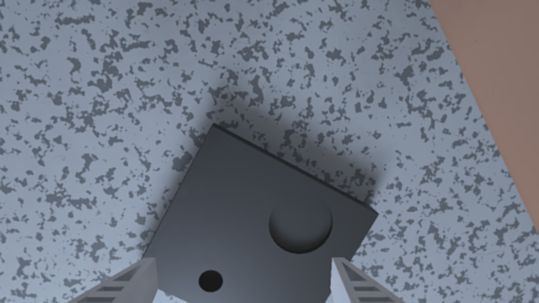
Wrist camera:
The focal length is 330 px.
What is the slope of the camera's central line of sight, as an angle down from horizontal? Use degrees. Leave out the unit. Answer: 80
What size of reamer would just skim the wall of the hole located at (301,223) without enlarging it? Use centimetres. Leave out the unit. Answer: 3
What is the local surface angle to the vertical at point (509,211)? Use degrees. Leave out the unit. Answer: 90
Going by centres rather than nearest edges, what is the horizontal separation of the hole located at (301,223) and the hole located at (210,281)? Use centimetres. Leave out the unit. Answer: 5
